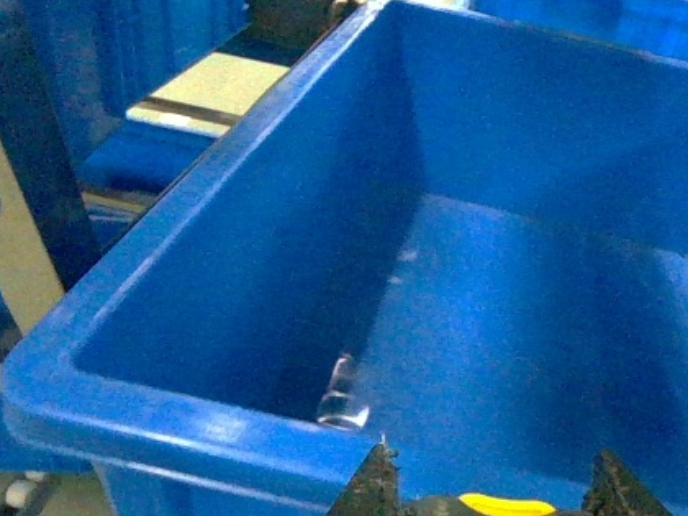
From point 200,490, how far is point 536,449? I need it in cm. 26.3
Looking at this photo, what's the depth of point 420,146? I need it in cm. 61.1
Ranking point 506,349 and point 428,149 by distance from the camera, which comes out farther? point 428,149
What's the depth of point 307,61 in this frame? I need it in cm. 40.5
Q: distance between point 541,7 and point 420,146? I need it in cm. 45.6
For this image, determine the depth of point 541,7. I need it in cm. 92.8
How far back from the lens is point 536,449? I need it in cm. 39.4
